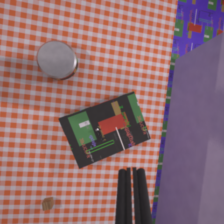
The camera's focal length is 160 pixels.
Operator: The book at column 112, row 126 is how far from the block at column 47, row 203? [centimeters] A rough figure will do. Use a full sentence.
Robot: The block at column 47, row 203 and the book at column 112, row 126 sit about 24cm from each other.
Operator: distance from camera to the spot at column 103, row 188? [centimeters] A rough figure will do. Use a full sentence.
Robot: In this image, the depth of the spot at column 103, row 188 is roughly 42cm.
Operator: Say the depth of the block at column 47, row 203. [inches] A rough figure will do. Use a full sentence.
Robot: From the lens, the block at column 47, row 203 is about 15in away.
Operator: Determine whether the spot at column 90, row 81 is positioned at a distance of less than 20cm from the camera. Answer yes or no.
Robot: no
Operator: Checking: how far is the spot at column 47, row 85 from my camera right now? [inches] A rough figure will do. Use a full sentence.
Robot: In camera coordinates, the spot at column 47, row 85 has a depth of 16in.
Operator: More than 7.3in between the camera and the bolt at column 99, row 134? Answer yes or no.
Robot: yes
